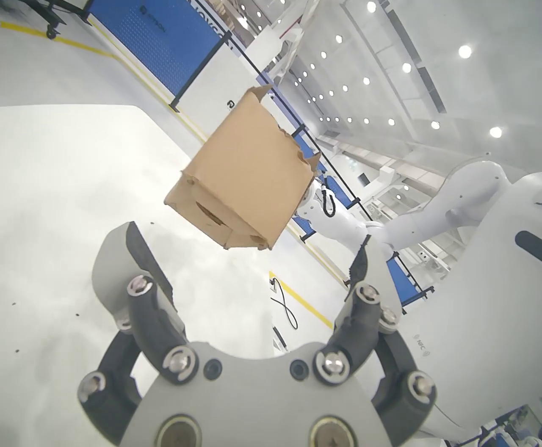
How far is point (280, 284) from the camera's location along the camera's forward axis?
196.8 centimetres

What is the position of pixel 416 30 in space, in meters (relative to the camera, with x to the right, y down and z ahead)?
(2.685, -3.351, 3.071)

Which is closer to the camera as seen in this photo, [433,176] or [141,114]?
[141,114]

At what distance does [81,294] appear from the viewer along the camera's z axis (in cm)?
20.7

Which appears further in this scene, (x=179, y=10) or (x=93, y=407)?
(x=179, y=10)

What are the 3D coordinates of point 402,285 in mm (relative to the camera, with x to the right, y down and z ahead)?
(2592, 1041, 3548)

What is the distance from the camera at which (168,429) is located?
45 mm

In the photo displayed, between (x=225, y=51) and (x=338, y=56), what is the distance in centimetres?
396.1

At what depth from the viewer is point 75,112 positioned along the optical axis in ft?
1.165

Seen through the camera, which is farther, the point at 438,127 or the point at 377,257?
the point at 438,127

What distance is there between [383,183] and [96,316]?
253.93 inches

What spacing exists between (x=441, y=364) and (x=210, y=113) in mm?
3102

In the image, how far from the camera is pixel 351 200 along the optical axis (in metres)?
3.169

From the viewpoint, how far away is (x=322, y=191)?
39.9cm

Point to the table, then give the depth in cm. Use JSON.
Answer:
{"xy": [63, 169], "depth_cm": 27.3}

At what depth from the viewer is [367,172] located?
5778 millimetres

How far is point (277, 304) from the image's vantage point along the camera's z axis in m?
1.705

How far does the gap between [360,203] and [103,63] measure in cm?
368.6
